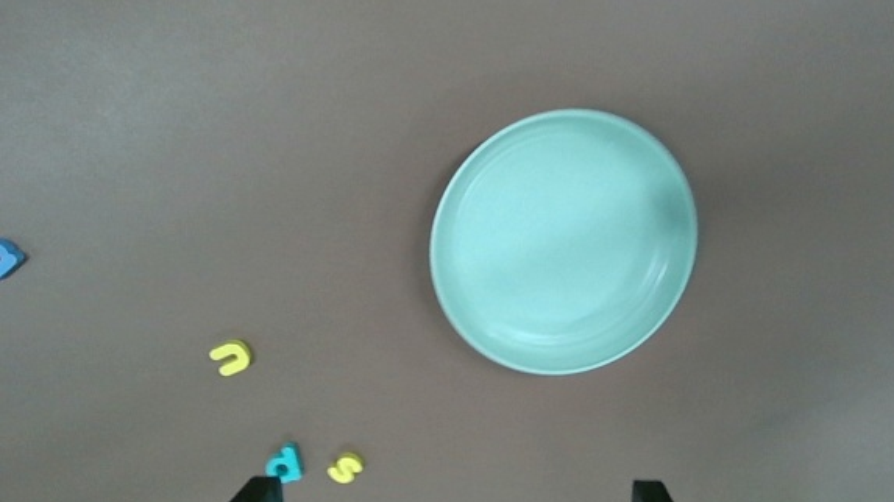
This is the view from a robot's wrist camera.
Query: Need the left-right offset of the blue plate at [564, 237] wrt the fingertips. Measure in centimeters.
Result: 6.0 cm to the right
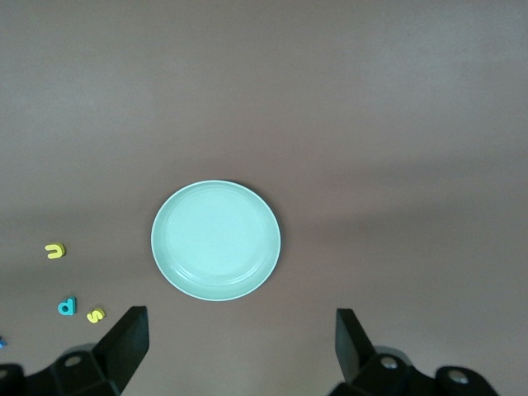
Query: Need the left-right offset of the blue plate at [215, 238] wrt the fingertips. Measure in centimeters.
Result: 6.6 cm to the left
